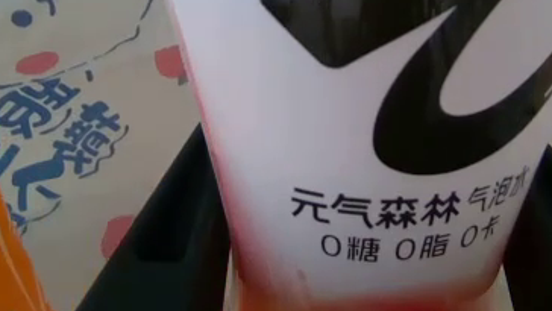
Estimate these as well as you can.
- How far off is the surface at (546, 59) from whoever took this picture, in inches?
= 2.3
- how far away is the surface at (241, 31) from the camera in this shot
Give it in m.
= 0.057
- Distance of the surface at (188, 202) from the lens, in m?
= 0.095
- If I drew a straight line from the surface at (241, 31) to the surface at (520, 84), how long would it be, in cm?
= 3.5
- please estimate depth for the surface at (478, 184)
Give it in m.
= 0.069
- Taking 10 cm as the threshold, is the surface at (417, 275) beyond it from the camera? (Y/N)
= N
